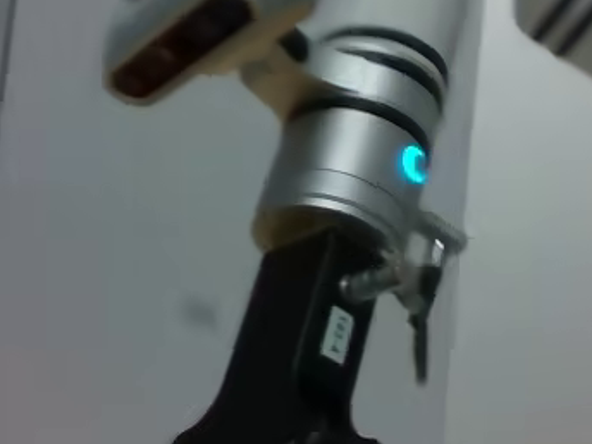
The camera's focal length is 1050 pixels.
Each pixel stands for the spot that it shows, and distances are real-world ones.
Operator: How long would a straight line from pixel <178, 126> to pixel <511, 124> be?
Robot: Around 178.1 centimetres
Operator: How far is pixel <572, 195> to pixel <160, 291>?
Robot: Around 182.3 centimetres
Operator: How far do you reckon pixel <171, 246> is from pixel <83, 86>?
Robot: Around 16.6 centimetres
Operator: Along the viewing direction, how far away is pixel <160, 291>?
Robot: Around 87.2 centimetres
